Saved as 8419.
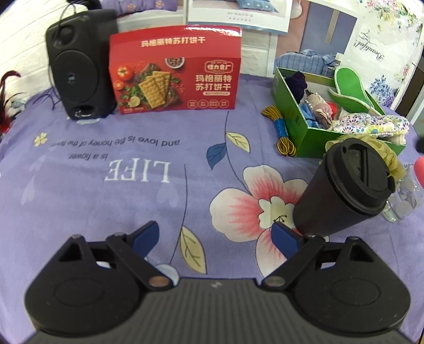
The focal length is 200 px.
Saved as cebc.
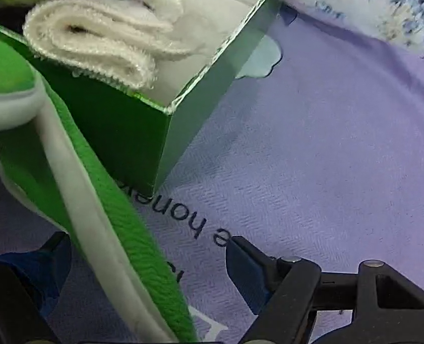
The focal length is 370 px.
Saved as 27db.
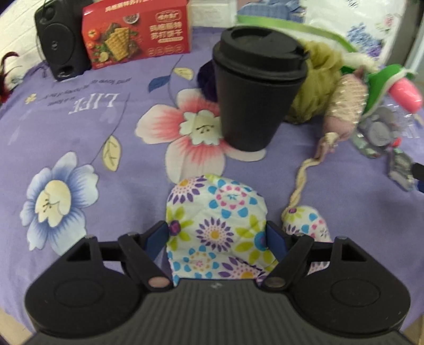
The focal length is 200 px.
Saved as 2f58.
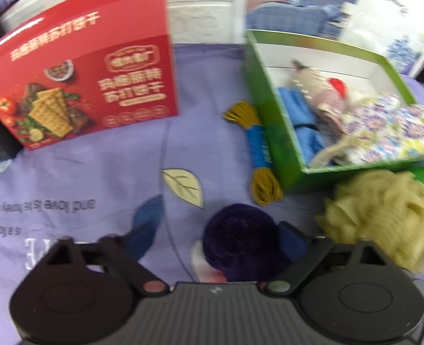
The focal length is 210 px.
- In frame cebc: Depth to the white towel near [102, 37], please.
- 123 mm
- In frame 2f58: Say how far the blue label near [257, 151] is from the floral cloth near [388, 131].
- 167 mm
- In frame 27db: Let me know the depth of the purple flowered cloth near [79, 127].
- 236 mm
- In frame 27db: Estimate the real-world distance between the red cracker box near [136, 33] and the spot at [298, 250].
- 434 mm
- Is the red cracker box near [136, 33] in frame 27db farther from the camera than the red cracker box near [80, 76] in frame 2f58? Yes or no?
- Yes
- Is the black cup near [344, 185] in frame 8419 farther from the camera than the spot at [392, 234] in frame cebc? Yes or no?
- No
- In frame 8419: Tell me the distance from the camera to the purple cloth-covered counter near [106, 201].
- 233 mm
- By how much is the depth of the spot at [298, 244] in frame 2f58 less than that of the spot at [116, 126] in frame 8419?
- 221 mm
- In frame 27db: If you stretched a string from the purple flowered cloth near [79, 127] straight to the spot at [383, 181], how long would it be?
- 448 mm
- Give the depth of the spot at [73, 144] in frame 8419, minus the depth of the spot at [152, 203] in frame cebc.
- 102 mm
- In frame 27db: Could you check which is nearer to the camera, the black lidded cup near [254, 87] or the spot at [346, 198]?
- The black lidded cup near [254, 87]
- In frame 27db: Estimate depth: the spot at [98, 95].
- 276 mm
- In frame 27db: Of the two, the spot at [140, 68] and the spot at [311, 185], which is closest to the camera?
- The spot at [311, 185]
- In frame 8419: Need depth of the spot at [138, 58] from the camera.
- 269 mm
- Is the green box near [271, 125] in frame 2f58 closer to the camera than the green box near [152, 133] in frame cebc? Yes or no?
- No
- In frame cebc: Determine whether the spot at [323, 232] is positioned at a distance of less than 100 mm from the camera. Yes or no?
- No
